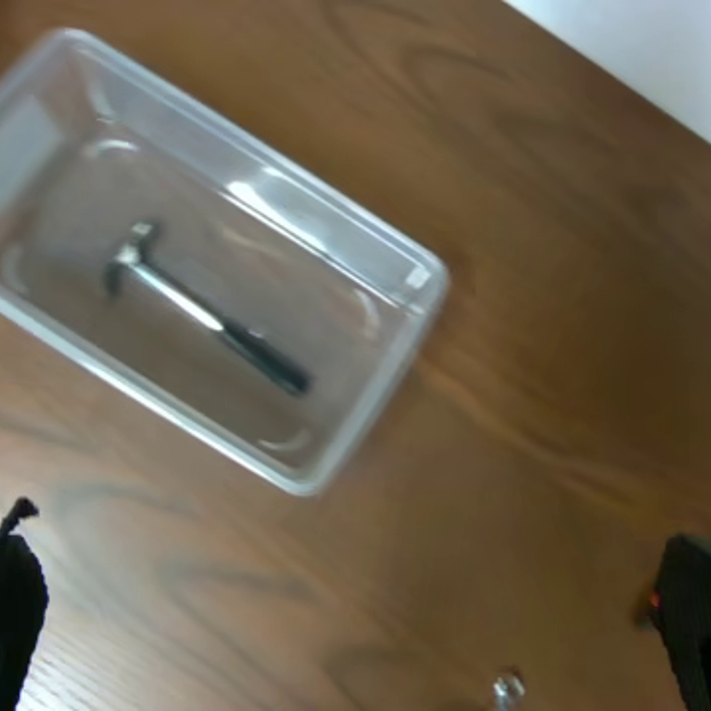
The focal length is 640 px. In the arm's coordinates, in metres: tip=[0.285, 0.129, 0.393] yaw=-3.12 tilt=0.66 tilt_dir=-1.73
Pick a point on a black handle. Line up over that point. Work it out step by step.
Black handle: pixel (277, 366)
Going straight down, the gripper lands at: (271, 511)
Gap right in the picture ~ 0.001 m
Gap up in the picture ~ 0.111 m
Picture right, in the arm's axes = (cos(yaw), sin(yaw)) = (cos(-3.12), sin(-3.12)) = (-1.000, -0.022)
Picture up, in the arm's axes = (-sin(yaw), cos(yaw)) = (0.022, -1.000)
Move = gap right * picture right + gap up * picture up = 0.001 * (-1.000, -0.022) + 0.111 * (0.022, -1.000) = (0.001, -0.111) m
New position = tip + move = (0.285, 0.129) + (0.001, -0.111) = (0.286, 0.018) m
Distance to move = sqrt(0.001**2 + (-0.111)**2) = 0.111 m
Lined up to begin with (within 0.02 m)? 0.111 >= 0.02, so no
